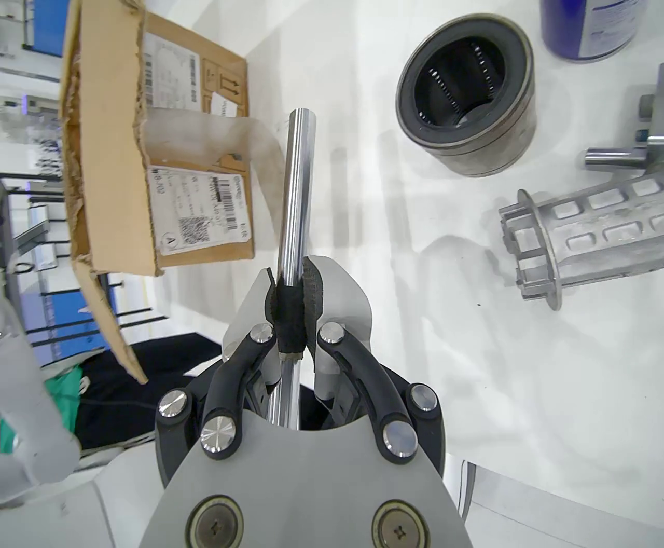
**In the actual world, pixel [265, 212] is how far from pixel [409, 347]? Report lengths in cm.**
around 21.3 cm

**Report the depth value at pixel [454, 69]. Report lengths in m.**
around 0.107 m

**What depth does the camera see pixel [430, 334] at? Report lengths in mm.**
around 183 mm

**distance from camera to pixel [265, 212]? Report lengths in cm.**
around 29.8 cm

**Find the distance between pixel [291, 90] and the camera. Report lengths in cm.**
around 25.0 cm

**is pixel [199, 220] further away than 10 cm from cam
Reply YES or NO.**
YES

